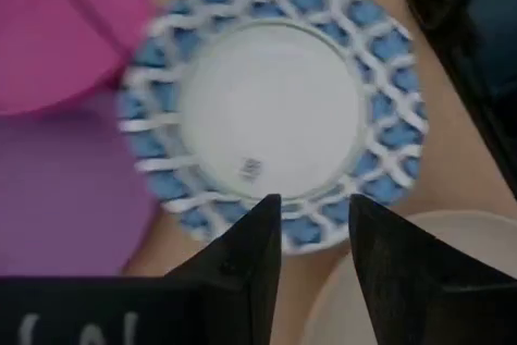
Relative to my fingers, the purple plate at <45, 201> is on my left.
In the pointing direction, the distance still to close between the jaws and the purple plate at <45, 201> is 17 centimetres.
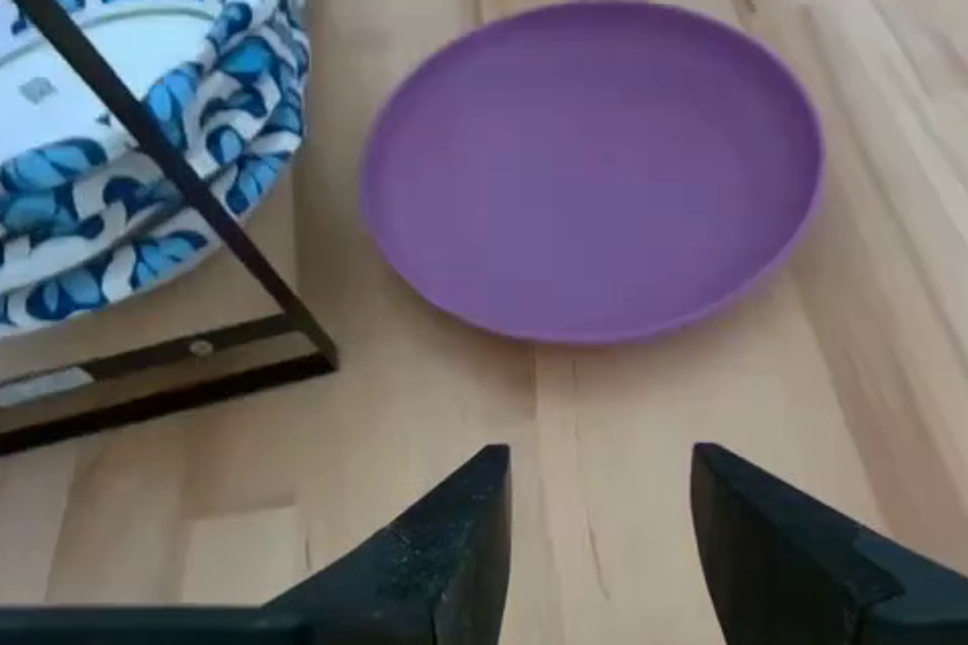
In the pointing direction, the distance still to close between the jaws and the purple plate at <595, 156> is 22 centimetres.
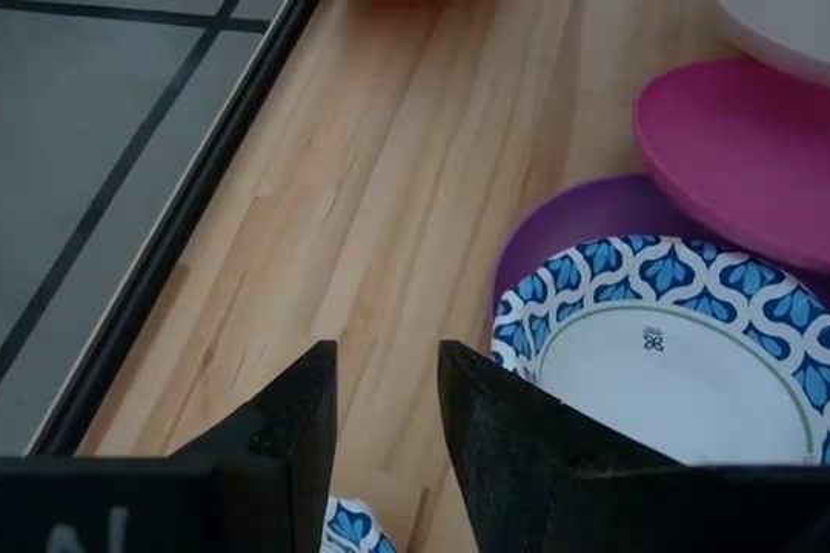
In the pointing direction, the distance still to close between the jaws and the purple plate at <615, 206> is 23 centimetres.
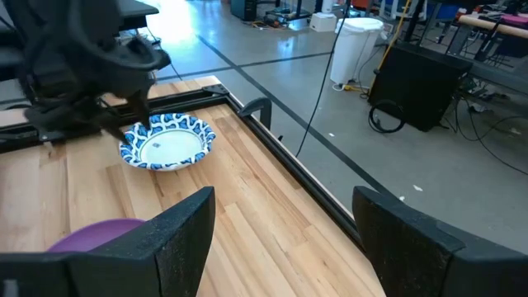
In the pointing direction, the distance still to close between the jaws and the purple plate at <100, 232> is 24 centimetres.
